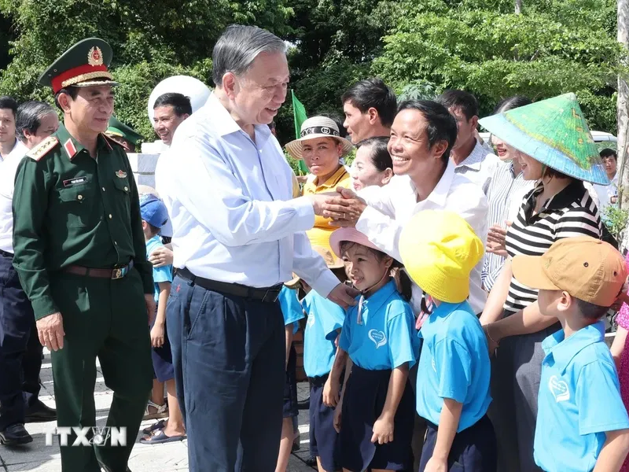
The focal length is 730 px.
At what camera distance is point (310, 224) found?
8.84ft

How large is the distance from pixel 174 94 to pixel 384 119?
1.68 m

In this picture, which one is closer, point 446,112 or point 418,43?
point 446,112

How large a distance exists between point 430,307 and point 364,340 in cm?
37

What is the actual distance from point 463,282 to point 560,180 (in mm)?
528

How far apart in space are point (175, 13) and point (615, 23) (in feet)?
46.1

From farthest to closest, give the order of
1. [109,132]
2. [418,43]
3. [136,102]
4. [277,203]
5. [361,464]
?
[418,43] → [136,102] → [109,132] → [361,464] → [277,203]

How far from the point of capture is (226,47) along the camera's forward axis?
2.78 m

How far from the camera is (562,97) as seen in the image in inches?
111

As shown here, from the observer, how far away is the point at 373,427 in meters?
3.06

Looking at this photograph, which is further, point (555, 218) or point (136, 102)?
point (136, 102)

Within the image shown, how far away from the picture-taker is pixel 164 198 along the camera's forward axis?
3008 millimetres

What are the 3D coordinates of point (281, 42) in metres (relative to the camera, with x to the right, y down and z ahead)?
(-0.13, -0.74, 2.80)

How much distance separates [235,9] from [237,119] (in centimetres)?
1857

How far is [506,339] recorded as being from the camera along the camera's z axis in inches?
113

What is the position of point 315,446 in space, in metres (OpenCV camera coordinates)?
(0.01, 1.04, 3.58)

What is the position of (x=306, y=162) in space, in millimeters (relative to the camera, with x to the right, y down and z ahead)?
(-49, -435, 4301)

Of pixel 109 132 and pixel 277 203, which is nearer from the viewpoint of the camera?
pixel 277 203

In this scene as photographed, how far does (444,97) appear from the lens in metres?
4.90

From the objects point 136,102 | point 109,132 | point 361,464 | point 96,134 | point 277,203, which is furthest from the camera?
point 136,102

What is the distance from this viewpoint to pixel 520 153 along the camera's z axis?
2.81 metres

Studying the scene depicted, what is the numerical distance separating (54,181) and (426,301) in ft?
6.07

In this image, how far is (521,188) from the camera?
3765 millimetres
